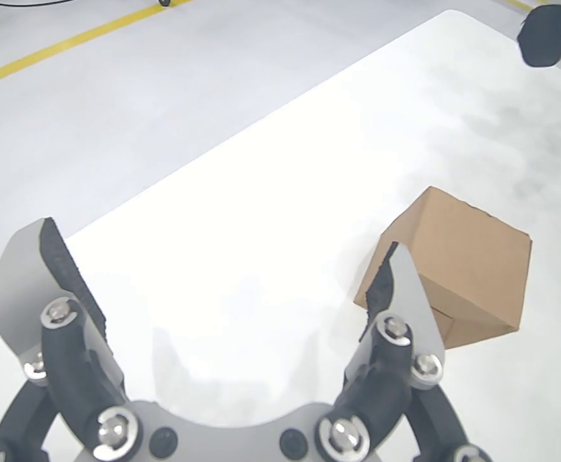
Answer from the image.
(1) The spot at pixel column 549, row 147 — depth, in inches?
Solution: 17.6 in
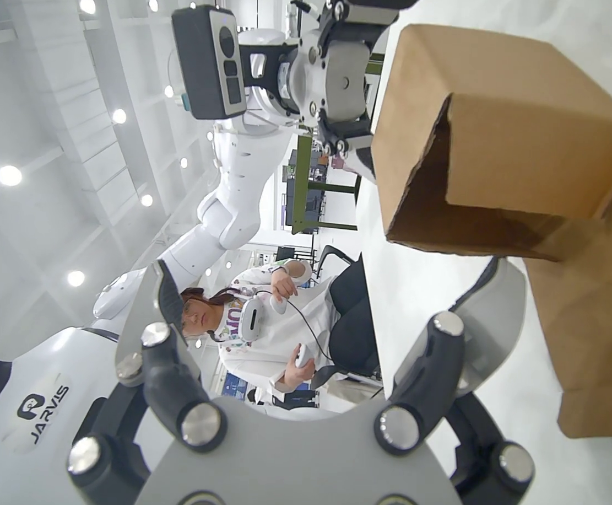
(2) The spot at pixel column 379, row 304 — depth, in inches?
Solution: 16.7 in
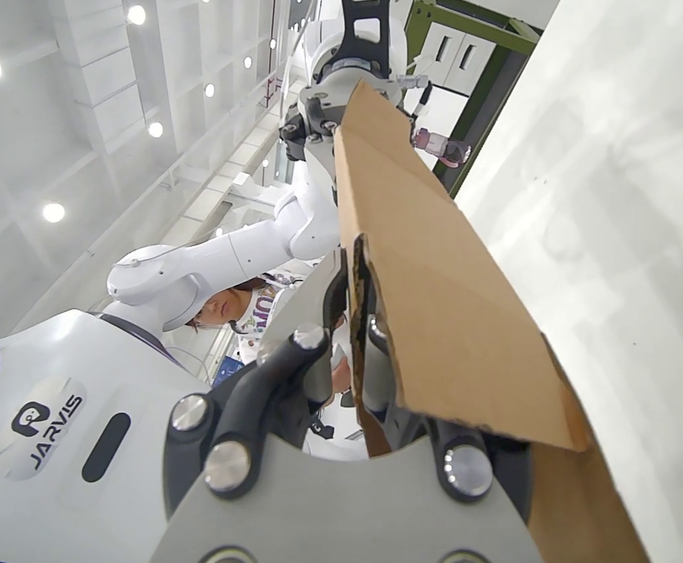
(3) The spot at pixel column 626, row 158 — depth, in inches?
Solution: 8.5 in
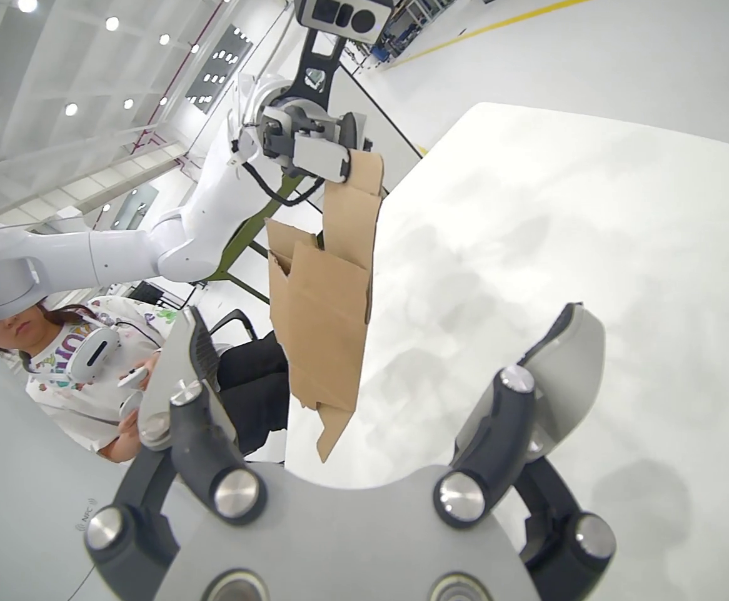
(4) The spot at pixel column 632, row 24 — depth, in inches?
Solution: 47.1 in
